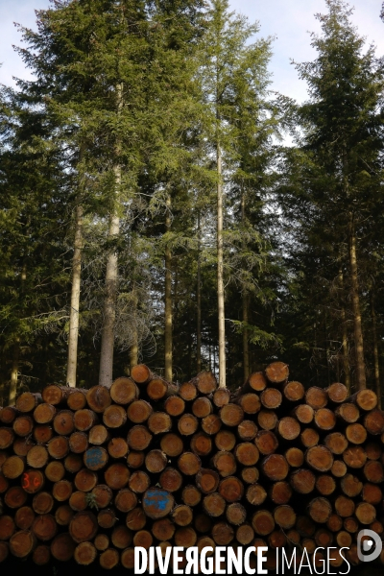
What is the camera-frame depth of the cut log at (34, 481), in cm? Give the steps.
Opposite edges: (32, 469), (32, 494)
Real size parallel to the image plane ≈ 28.2 cm
Size in pixels = 494 - 469 = 25 px
Focal length ≈ 540 px
Distance from the camera = focal length * real size / size in pixels = 540 * 28.2 / 25 = 609.1 cm
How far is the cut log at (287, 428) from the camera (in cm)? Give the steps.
Opposite edges: (289, 416), (289, 440)
Real size parallel to the image plane ≈ 27.1 cm
Size in pixels = 440 - 416 = 24 px
Distance from the camera = focal length * real size / size in pixels = 540 * 27.1 / 24 = 609.8 cm
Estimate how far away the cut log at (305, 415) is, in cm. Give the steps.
Opposite edges: (293, 412), (314, 412)
Real size parallel to the image plane ≈ 23.1 cm
Size in pixels = 314 - 293 = 21 px
Distance from the camera = focal length * real size / size in pixels = 540 * 23.1 / 21 = 594.0 cm
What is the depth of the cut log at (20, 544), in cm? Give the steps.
Opposite edges: (21, 530), (21, 558)
Real size parallel to the image plane ≈ 30.4 cm
Size in pixels = 558 - 530 = 28 px
Distance from the camera = focal length * real size / size in pixels = 540 * 30.4 / 28 = 586.3 cm
